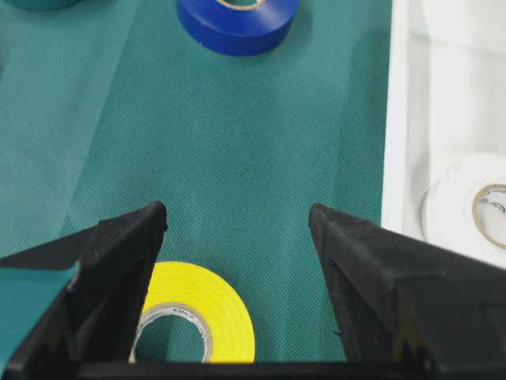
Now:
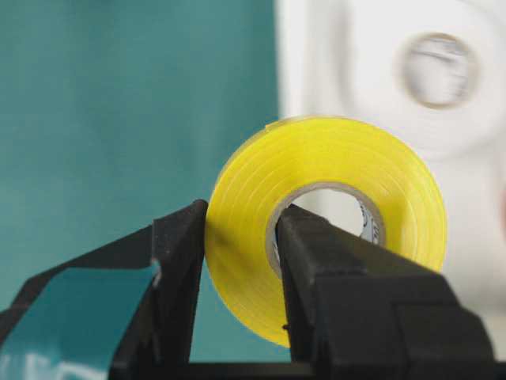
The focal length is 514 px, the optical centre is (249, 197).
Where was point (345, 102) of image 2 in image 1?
[422, 227]
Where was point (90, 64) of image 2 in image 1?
[209, 139]
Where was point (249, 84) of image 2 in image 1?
[341, 190]
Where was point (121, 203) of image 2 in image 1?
[207, 262]
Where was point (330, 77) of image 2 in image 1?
[412, 202]
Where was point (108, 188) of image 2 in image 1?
[199, 246]
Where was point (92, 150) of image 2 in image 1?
[193, 210]
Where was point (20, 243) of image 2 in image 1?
hidden
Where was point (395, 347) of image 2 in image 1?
on the gripper
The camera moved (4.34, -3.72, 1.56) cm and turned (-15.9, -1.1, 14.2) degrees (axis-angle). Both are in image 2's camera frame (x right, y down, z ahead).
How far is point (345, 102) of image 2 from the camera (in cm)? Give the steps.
Match in image 1: (422, 227)
Lens distortion: small
Without the rotation = (422, 227) rotated by (15.9, 1.1, -14.2) degrees = (423, 36)
Disparity in x = 423 - 345 = 78 px
Pixels from centre = 423 - 249 = 174 px
Depth = (focal length * move right - pixels from centre * move ahead) / disparity = (514 * 4.34 - 174 * 1.56) / 78 = (2230.76 - 271.44) / 78 = 1959.32 / 78 = 25.1 cm
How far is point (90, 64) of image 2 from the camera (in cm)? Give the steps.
Match in image 1: (209, 139)
Lens distortion: small
Without the rotation = (209, 139) rotated by (15.9, 1.1, -14.2) degrees = (184, -1)
Disparity in x = 184 - 90 = 94 px
Pixels from centre = 184 - 249 = -65 px
Depth = (focal length * move right - pixels from centre * move ahead) / disparity = (514 * 4.34 - (-65) * 1.56) / 94 = (2230.76 - (-101.4)) / 94 = 2332.16 / 94 = 24.8 cm
